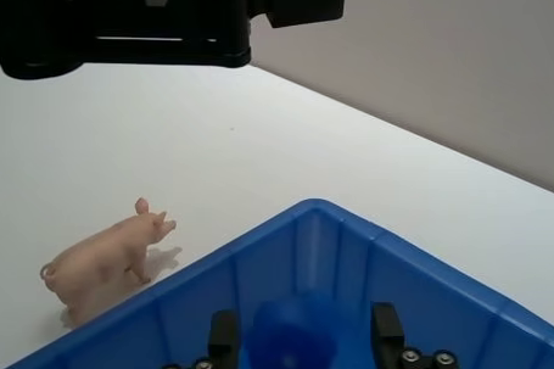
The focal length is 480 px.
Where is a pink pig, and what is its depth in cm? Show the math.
Location: (104, 264)
Edge pixels: (60, 298), (171, 221)
Size in pixels = sqrt((171 - 60)^2 + (298 - 221)^2) = 135 px
True size: about 8.7 cm
Distance from the camera = focal length * true size / size in pixels = 480 * 8.7 / 135 = 30.9 cm
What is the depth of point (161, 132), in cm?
50.9
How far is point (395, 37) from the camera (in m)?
0.50
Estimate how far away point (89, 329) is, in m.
0.22
